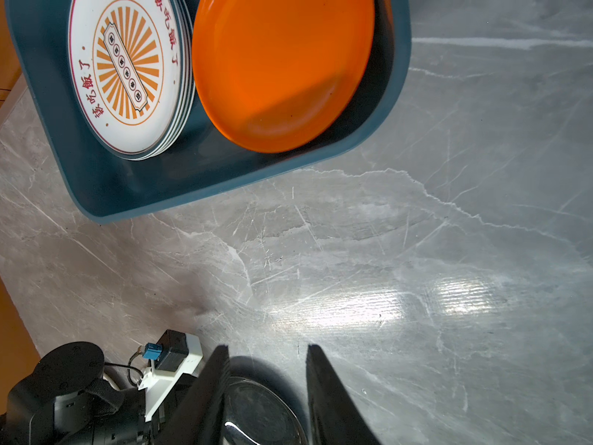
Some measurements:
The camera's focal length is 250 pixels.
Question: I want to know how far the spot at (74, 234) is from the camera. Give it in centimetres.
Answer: 39.8 cm.

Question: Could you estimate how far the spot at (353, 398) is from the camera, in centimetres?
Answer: Close to 29.8 cm.

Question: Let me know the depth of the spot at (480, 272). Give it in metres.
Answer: Depth: 0.224 m.

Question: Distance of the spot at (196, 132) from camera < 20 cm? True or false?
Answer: false

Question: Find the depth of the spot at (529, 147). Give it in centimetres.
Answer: I'd say 19.3 cm.

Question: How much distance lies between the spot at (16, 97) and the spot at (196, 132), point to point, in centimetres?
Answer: It comes to 39.1 cm.

